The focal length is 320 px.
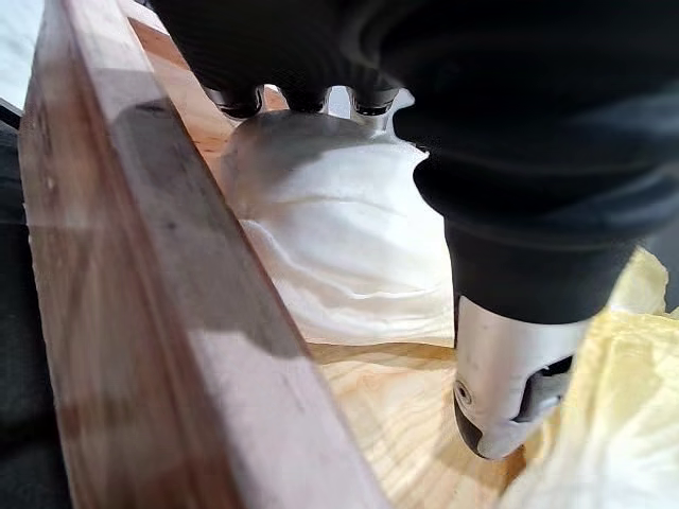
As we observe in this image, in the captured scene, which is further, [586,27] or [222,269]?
[222,269]

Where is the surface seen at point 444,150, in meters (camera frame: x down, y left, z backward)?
(-0.020, -0.017, -0.056)

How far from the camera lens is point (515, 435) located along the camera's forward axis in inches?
3.36

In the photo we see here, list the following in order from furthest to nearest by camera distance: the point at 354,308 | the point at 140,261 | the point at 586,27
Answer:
the point at 354,308 > the point at 140,261 > the point at 586,27

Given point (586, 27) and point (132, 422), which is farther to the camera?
point (132, 422)

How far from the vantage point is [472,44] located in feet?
0.144

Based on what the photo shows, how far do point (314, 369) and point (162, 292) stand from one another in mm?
30

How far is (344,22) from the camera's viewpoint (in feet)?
0.189

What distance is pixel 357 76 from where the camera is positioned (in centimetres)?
8.1

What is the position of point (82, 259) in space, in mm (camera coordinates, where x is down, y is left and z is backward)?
(-1, 64, -77)

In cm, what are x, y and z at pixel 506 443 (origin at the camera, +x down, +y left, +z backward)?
(4.9, -4.3, -8.8)

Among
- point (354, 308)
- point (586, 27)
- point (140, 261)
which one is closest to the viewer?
point (586, 27)

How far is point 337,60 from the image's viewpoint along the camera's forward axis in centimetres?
7.3

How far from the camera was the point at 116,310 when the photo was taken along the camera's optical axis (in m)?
0.064

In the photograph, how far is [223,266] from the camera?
0.202 feet

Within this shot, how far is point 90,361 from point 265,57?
81 millimetres

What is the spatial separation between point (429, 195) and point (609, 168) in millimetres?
28

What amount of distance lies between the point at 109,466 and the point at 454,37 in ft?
0.326

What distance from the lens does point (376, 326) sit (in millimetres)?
117

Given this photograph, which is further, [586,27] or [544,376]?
[544,376]

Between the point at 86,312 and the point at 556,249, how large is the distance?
9.9 cm

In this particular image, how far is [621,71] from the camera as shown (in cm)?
3.8

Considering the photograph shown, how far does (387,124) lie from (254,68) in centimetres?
6.0
